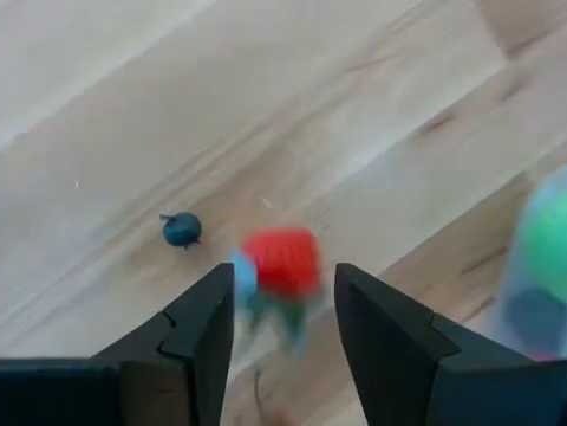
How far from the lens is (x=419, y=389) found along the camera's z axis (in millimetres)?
65

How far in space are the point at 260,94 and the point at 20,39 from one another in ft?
0.331

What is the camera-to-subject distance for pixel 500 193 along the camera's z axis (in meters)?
0.182

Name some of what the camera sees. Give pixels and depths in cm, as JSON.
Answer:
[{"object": "small dark berry", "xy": [183, 230], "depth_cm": 14.9}]

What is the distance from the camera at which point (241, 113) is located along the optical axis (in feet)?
0.530

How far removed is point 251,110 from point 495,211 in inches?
4.74

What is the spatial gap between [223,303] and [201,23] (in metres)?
0.127

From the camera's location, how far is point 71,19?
152 mm

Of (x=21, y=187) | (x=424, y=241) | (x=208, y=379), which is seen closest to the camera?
(x=208, y=379)

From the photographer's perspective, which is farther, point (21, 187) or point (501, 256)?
point (501, 256)

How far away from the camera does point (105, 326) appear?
0.516ft

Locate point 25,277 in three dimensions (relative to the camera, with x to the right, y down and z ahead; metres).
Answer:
(-0.108, 0.027, 0.151)

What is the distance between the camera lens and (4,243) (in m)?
0.149

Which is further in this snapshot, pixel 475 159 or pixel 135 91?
pixel 475 159

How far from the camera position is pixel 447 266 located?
0.180 meters

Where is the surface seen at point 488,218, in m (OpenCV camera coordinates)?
(0.094, 0.002, 0.181)

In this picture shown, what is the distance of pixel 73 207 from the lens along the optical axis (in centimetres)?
15.3

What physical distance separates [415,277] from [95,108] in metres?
0.158
